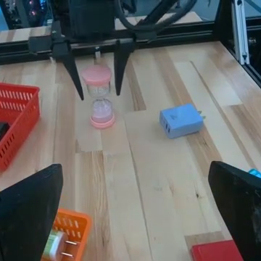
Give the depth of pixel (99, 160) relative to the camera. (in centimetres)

Approximately 36.2 centimetres.

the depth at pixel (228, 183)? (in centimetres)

9.4 centimetres from the camera.

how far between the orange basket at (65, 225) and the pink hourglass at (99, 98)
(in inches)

7.7 inches or so.

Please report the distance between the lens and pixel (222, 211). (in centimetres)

I'd say 9.9 centimetres.

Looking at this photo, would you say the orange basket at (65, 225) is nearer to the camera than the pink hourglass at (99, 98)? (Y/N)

Y

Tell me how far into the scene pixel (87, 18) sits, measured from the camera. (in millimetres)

287 millimetres, roughly.

